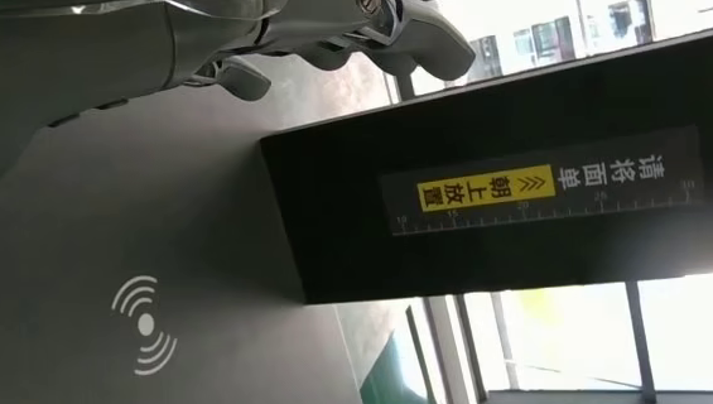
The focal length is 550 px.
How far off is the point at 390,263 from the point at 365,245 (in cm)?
2.6

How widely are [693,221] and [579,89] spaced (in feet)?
0.382

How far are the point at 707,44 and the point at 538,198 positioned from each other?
0.142 metres

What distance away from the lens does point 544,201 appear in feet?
1.312

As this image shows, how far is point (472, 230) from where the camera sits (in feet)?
1.391

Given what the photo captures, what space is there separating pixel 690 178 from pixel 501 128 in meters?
0.126

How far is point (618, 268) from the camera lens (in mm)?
398

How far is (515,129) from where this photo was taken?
0.392 meters

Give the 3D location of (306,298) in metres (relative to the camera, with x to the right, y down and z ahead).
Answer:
(-0.047, 0.088, 0.506)

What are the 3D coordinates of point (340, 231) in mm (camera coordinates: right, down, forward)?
(-15, 25, 468)

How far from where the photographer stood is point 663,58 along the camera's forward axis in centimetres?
35.1

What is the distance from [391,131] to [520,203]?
11.0 cm

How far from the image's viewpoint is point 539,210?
0.403 m

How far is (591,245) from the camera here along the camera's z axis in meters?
0.400

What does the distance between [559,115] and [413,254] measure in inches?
6.09

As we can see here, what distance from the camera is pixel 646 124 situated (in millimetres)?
365

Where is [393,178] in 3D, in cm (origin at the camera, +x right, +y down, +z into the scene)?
(2.8, -1.9, 43.3)

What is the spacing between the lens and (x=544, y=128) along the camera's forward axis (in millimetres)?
385
